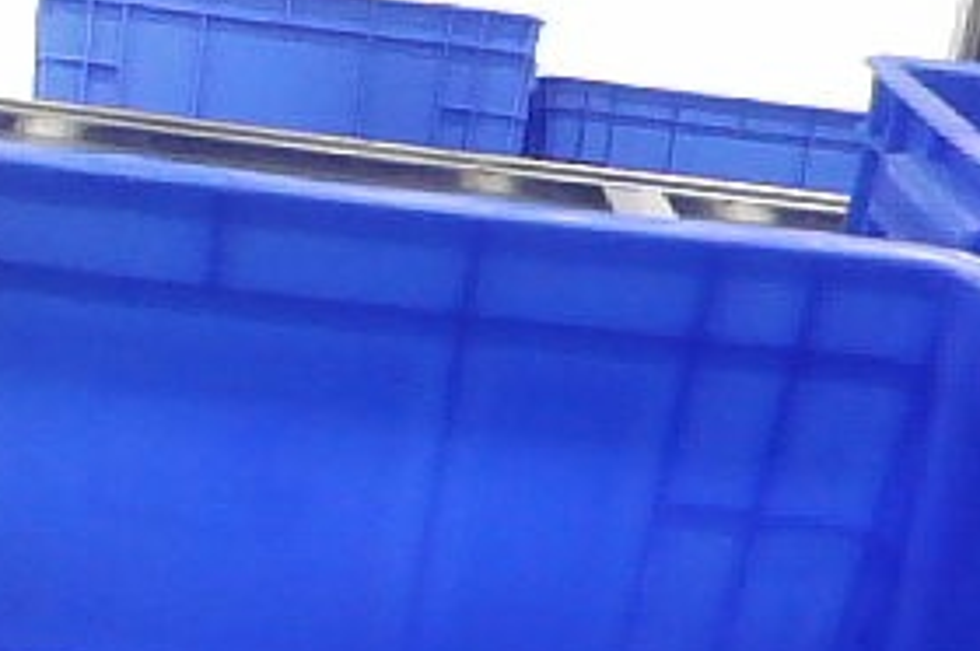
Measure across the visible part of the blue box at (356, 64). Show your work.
Actual size ≈ 41.9 cm
Edges: (39, 26), (529, 86)
Size in the image = √((529 − 39)² + (86 − 26)²) = 494 px
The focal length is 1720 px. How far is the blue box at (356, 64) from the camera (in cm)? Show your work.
Distance = focal length × actual size ÷ size in the image = 1720 × 41.9 ÷ 494 = 145.9 cm
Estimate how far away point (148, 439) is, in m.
0.489
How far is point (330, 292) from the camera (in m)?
0.468
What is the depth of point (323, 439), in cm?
48.8
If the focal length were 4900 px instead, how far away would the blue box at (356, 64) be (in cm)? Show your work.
Distance = focal length × actual size ÷ size in the image = 4900 × 41.9 ÷ 494 = 415.6 cm
